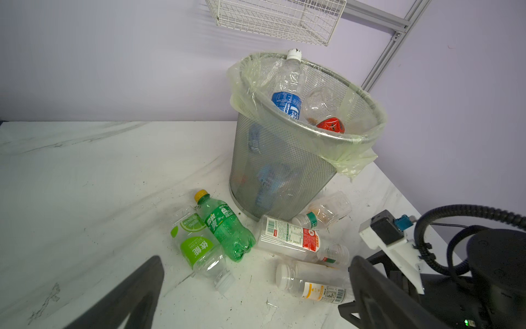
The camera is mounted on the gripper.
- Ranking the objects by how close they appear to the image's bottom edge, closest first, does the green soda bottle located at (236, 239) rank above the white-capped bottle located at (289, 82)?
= yes
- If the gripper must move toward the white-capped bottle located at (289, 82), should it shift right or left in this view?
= right
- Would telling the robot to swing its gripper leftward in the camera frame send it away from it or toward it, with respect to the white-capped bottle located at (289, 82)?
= away from it
